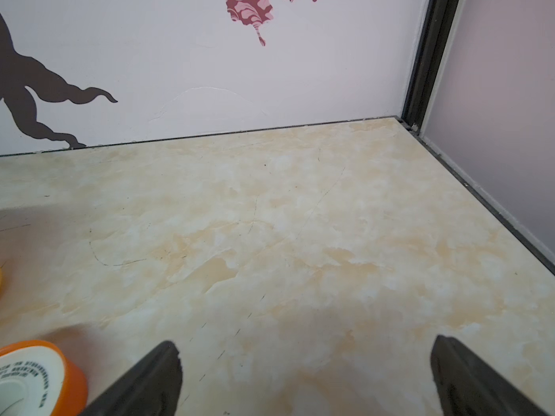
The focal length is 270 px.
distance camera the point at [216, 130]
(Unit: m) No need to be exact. 0.47 metres
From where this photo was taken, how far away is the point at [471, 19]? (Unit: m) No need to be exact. 0.34 metres
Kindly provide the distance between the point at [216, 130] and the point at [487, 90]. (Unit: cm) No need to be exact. 42 centimetres
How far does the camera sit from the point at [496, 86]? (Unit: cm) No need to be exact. 32 centimetres
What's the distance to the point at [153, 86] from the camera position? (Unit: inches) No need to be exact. 17 inches
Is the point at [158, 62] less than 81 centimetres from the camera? yes
